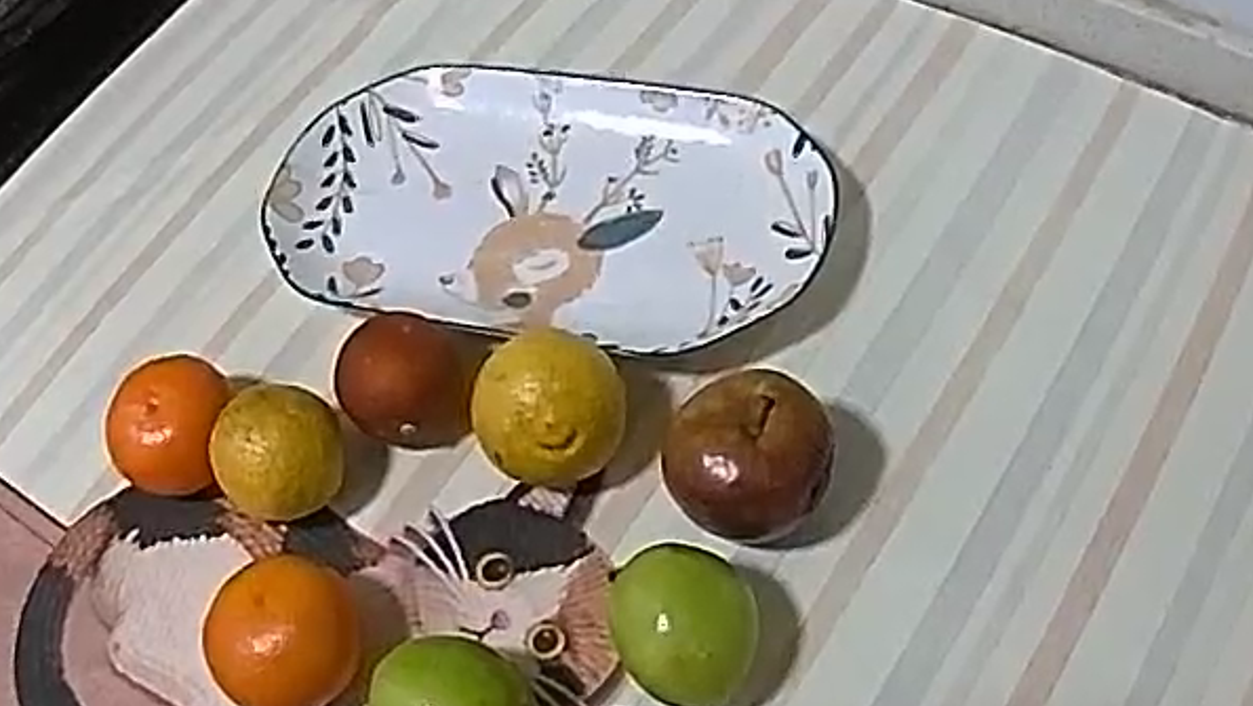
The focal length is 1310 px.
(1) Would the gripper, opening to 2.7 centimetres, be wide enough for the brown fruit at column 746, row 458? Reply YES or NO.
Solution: NO
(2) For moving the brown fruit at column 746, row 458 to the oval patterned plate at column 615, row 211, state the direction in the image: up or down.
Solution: Up
